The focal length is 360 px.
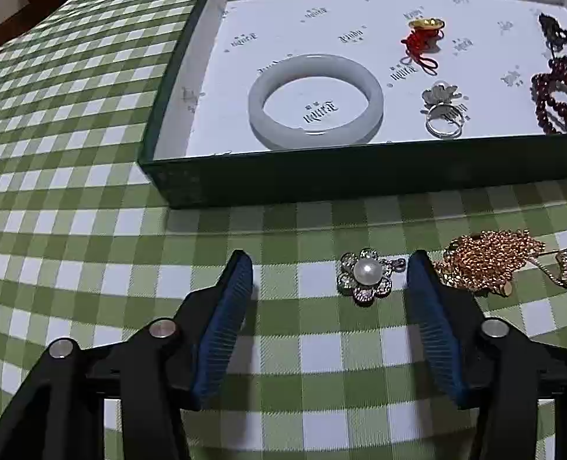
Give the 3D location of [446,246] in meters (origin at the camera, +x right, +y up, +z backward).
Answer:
(0.065, -0.008, -0.136)

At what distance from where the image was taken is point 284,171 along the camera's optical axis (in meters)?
0.132

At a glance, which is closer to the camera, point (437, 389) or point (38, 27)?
point (437, 389)

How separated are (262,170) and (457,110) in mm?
113

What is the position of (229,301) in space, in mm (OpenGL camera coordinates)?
(-16, -21, -101)

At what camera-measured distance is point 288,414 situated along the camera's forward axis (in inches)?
4.51

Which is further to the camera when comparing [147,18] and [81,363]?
[147,18]

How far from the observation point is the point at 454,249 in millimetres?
132

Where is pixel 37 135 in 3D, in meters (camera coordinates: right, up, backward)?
(-0.175, 0.056, -0.203)

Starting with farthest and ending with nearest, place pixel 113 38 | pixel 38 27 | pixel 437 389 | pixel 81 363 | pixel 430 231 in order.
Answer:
pixel 38 27 → pixel 113 38 → pixel 430 231 → pixel 437 389 → pixel 81 363

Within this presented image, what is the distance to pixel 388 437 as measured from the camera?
106 mm

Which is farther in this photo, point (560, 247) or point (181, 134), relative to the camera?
point (181, 134)

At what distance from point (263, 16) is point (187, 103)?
0.109 meters

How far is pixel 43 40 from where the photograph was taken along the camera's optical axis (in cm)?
27.9

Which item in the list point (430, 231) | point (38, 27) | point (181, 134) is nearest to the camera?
point (430, 231)

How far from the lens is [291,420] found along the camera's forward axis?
4.47 inches

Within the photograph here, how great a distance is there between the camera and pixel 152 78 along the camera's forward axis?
0.212 meters

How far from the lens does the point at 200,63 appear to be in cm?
19.7

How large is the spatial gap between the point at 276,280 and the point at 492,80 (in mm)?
169

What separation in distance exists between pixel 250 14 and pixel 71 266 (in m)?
0.210

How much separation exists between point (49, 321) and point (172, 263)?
2.79 inches

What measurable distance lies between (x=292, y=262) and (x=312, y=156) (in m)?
0.043

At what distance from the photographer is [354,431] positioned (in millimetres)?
109
